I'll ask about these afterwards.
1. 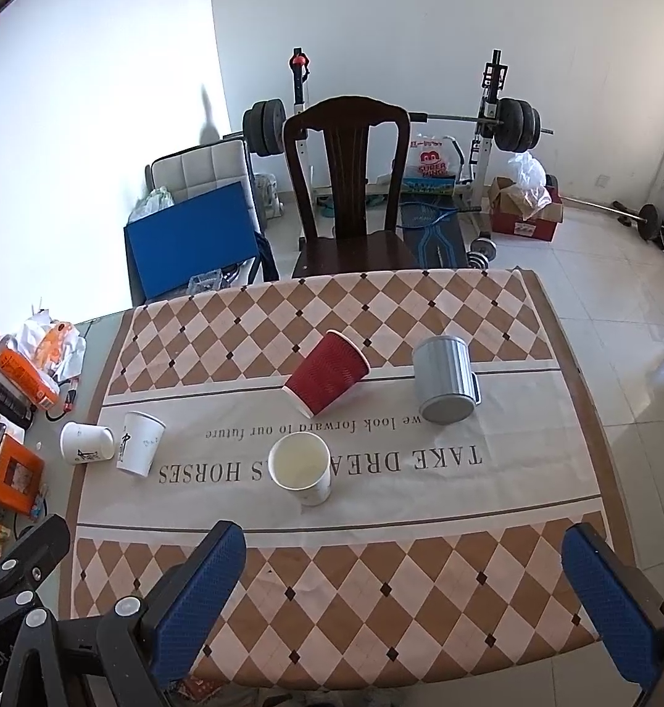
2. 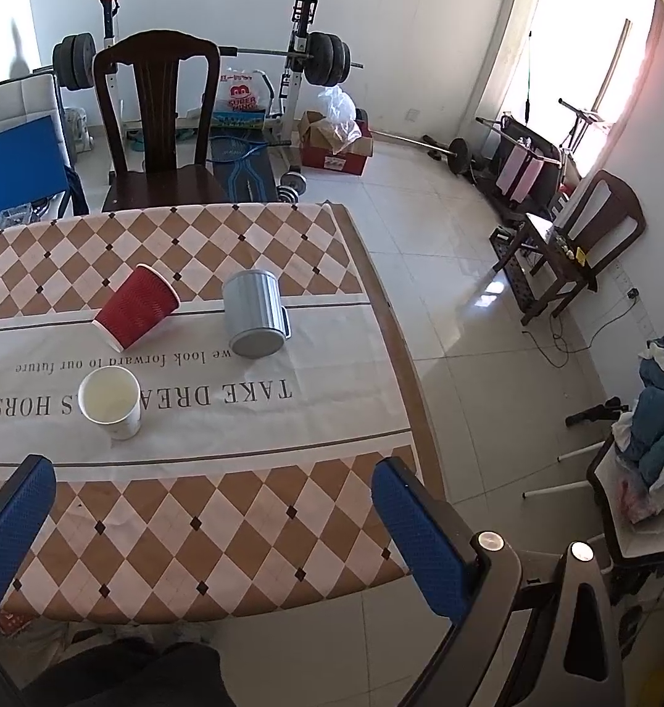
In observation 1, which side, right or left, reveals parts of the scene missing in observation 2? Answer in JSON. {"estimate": "left"}
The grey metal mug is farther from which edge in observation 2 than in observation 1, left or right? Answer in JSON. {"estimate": "right"}
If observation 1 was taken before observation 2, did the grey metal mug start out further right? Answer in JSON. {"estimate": "yes"}
